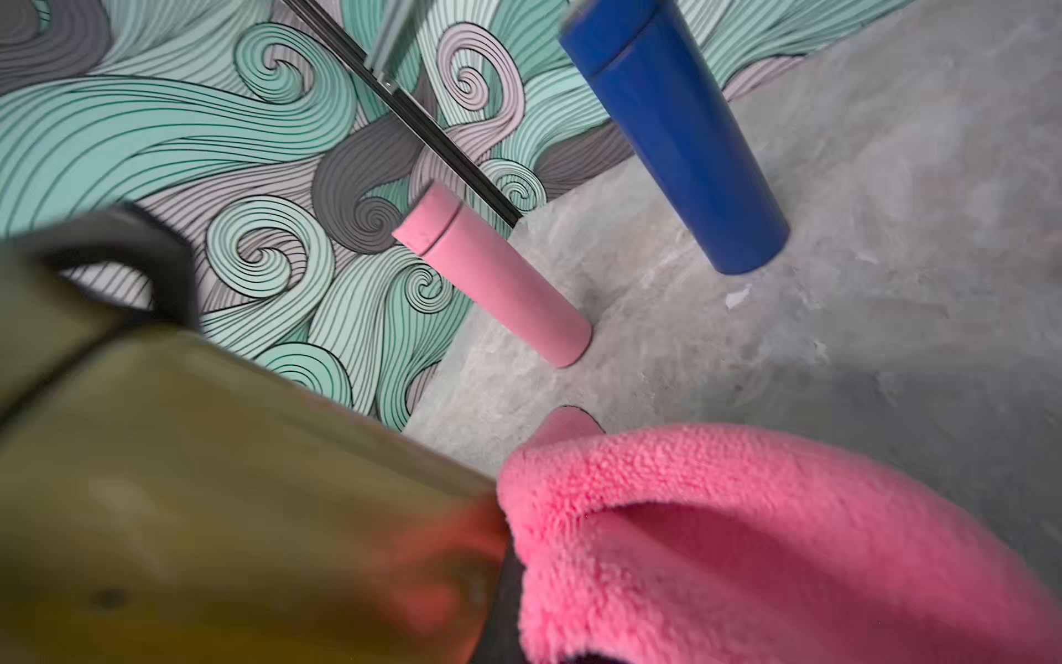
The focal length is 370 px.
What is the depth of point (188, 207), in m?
0.565
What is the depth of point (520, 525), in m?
0.077
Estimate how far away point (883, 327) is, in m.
0.224
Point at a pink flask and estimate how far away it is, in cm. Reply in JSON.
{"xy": [444, 231], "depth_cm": 32.8}
